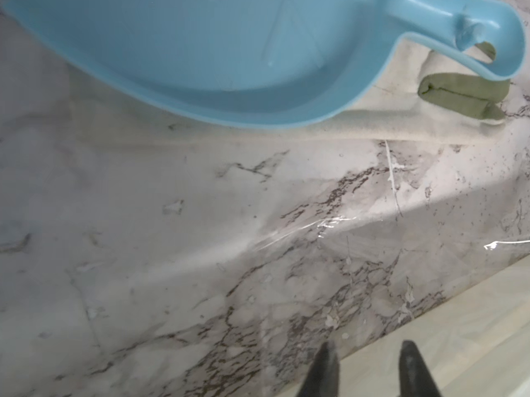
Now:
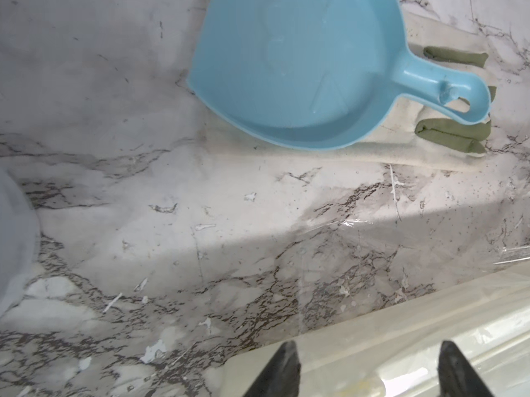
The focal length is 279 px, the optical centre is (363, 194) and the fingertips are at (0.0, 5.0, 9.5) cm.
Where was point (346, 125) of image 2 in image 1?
[322, 85]
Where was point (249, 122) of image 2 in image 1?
[151, 82]
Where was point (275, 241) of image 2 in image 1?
[223, 271]
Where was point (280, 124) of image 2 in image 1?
[211, 85]
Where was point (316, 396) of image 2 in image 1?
out of view
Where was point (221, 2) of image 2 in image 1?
out of view
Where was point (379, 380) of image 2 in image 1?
out of view
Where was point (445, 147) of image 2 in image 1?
[456, 113]
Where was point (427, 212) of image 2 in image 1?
[433, 201]
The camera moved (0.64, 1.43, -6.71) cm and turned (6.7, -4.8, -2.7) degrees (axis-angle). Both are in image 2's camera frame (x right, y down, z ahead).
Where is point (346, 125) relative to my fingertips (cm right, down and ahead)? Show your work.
Match in image 1: (322, 85)
Lens distortion: small
Corrected for the turn = (322, 85) rotated by (-6.7, 4.8, 2.7) degrees = (351, 121)
Parallax in x = 351 - 346 = 5 px, too small to triangulate
Depth ≈ 20.9 cm
Right of the camera ≈ -1.3 cm
Down from the camera ≈ -4.9 cm
Offset = (right, down, depth) - fingertips = (-1.3, -4.9, 20.9) - (0.0, 5.0, 9.5) = (-1.3, -9.9, 11.4) cm
Between the fingers? no
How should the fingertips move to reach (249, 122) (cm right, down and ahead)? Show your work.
Match in image 1: (151, 82)
Lens distortion: small
Corrected for the turn = (151, 82) rotated by (-6.7, 4.8, 2.7) degrees = (197, 115)
Parallax in x = 197 - 249 = -52 px
Pixels from centre = 197 - 363 = -166 px
Depth = (focal length · move right - pixels from centre · move ahead) / parallax = (279 · 0.64 - (-166) · (-6.71)) / (-52) = (178.56 - 1113.86) / (-52) = -935.3 / (-52) = 18.0 cm
Right of the camera ≈ -7.4 cm
Down from the camera ≈ -4.4 cm
Offset = (right, down, depth) - fingertips = (-7.4, -4.4, 18.0) - (0.0, 5.0, 9.5) = (-7.4, -9.4, 8.5) cm
Between the fingers? no
